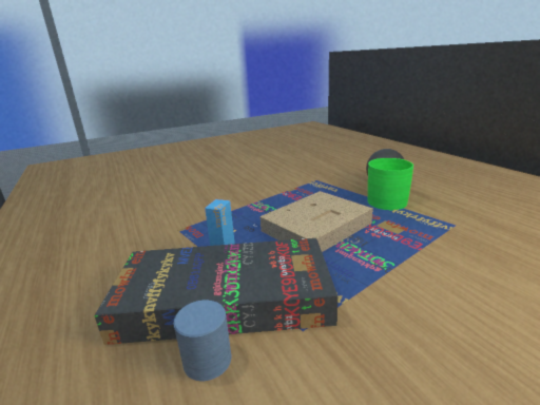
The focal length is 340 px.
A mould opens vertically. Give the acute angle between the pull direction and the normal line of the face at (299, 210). 0 degrees
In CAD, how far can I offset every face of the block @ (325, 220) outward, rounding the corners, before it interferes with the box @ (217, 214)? 6 cm
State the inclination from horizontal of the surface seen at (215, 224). 90 degrees
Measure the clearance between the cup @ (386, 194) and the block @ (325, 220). 5 cm
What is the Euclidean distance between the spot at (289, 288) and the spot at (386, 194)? 27 cm
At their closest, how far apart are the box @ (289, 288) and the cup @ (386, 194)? 18 cm
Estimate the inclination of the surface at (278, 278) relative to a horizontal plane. 0 degrees
